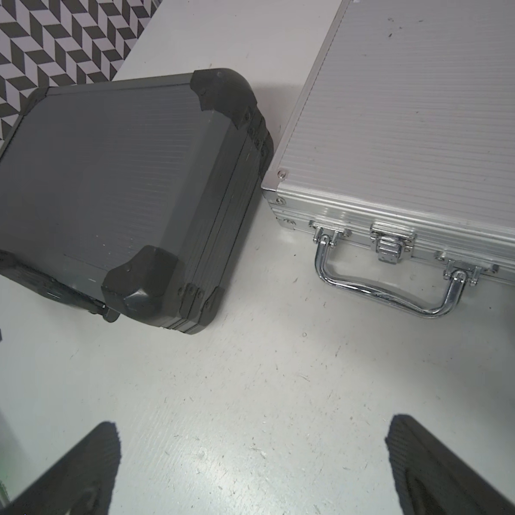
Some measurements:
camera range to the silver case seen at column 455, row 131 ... 0.184 m
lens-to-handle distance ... 0.200 m
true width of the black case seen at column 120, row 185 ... 0.214 m
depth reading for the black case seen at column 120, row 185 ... 0.242 m
